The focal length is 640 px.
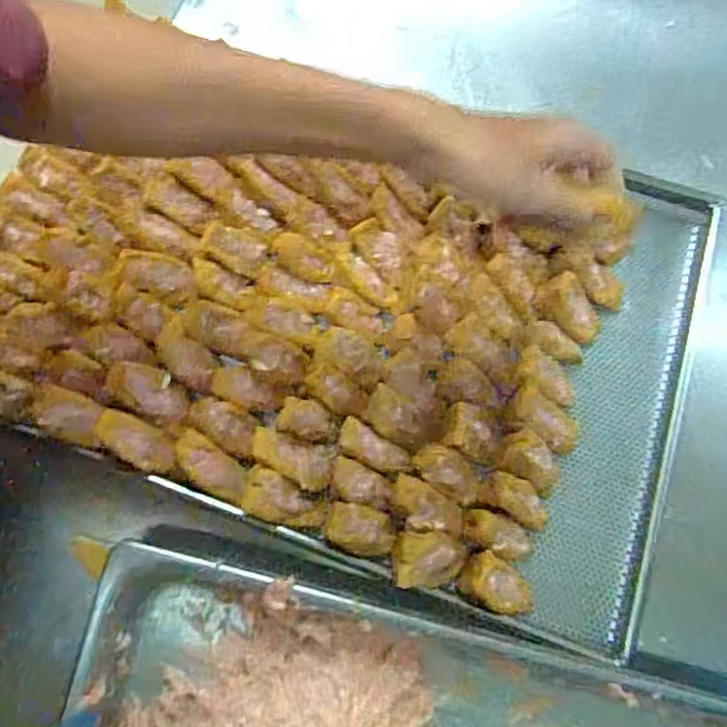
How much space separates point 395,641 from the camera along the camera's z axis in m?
0.52

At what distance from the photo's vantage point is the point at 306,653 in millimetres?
521

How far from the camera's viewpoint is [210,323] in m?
0.54

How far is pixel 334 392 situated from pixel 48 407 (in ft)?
0.78

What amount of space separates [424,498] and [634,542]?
189 mm

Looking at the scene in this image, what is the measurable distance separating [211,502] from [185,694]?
0.14 m

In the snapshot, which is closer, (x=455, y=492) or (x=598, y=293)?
(x=455, y=492)

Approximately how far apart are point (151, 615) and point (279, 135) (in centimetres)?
39.8

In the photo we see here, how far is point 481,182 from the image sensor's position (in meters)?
0.38

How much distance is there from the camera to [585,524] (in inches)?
23.16

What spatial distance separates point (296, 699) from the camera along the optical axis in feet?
1.66

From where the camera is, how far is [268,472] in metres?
0.51

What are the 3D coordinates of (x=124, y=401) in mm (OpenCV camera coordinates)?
(-200, 32, 525)

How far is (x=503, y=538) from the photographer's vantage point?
52.8cm

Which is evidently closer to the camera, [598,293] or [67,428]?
[67,428]

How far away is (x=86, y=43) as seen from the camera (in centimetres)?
32.0

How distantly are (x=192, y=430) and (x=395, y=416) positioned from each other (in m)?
0.16

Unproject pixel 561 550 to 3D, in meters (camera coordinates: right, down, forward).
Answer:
(0.162, 0.153, 0.582)

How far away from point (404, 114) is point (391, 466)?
0.29m

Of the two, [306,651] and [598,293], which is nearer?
[306,651]

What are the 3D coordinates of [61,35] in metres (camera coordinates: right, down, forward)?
(-0.162, -0.177, 0.315)
